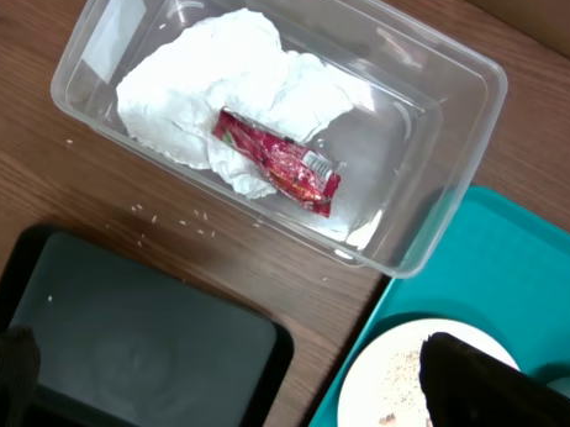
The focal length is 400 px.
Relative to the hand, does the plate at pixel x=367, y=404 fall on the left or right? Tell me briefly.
Right, no doubt.
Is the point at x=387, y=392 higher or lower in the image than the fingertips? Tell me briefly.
In the image, the point at x=387, y=392 appears lower than the fingertips.
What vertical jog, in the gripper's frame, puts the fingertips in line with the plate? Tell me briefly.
Looks like 275 mm down.
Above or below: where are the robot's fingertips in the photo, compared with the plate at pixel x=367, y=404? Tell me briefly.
The robot's fingertips appear above the plate at pixel x=367, y=404 in the photo.
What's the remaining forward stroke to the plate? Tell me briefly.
Close to 196 mm.
